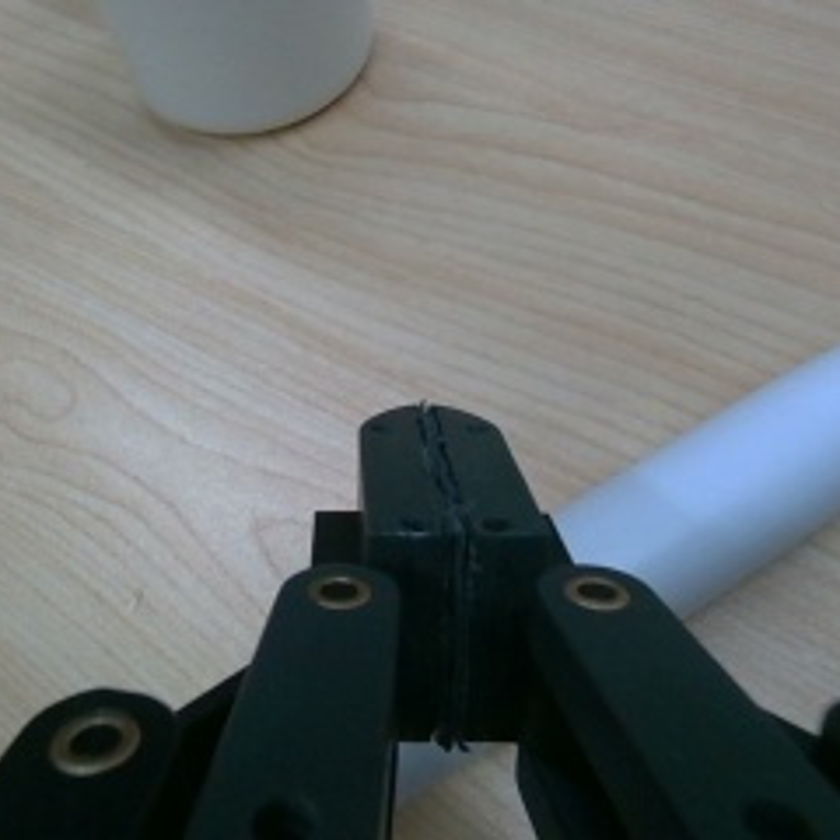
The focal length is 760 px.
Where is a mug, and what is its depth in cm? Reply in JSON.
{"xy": [243, 61], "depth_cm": 18.6}
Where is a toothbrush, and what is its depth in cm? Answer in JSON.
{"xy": [827, 435], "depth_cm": 12.6}
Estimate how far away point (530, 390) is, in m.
0.16
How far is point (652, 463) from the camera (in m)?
0.13
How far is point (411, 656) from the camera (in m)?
0.08
